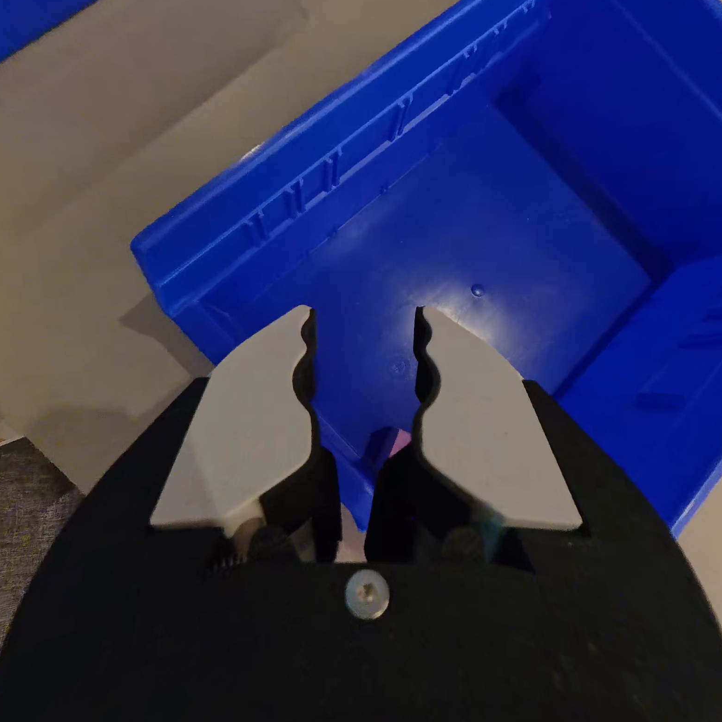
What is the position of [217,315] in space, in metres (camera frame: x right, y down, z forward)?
(-0.073, -0.024, 0.189)

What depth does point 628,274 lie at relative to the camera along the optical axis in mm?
264

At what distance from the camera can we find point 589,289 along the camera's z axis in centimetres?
25.9

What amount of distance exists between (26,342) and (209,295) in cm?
11.8

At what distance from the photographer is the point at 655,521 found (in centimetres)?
6.4

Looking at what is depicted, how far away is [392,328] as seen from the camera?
9.38 inches

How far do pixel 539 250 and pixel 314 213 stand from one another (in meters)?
0.163

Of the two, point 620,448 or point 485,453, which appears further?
point 620,448

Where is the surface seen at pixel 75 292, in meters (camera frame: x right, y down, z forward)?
(-0.165, -0.040, 0.217)

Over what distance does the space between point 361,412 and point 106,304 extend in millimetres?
162

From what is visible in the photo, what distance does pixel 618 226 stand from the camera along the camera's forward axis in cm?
26.6

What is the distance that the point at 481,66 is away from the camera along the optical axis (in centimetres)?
20.0

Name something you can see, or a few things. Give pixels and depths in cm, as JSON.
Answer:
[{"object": "small purple block", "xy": [400, 443], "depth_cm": 21.2}, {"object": "pale grey tabletop", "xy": [90, 180], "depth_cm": 22.2}]

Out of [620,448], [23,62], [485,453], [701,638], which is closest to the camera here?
[701,638]

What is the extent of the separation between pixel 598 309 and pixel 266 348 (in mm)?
250

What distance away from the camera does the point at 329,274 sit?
0.770 feet

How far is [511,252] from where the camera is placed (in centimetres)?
25.3

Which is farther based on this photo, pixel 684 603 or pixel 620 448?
pixel 620 448
